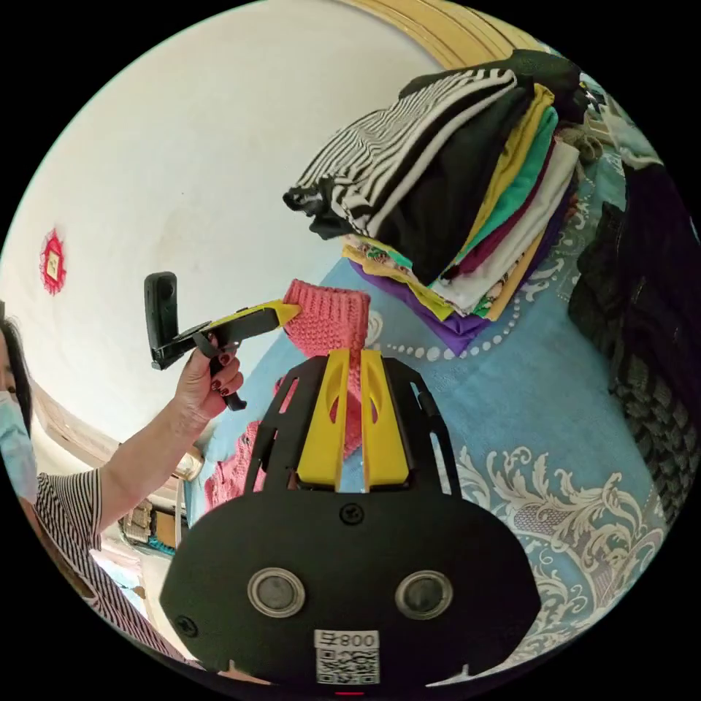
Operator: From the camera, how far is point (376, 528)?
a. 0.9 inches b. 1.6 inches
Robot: b. 1.6 inches
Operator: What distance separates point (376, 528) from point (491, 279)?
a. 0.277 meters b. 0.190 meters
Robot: a. 0.277 meters
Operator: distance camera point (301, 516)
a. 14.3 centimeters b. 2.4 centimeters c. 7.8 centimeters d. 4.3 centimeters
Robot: d. 4.3 centimeters
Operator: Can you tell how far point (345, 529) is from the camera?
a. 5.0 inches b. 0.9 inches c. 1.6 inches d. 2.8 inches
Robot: c. 1.6 inches
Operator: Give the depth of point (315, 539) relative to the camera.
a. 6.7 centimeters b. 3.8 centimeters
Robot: b. 3.8 centimeters
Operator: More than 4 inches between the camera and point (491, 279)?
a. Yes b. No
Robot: a. Yes
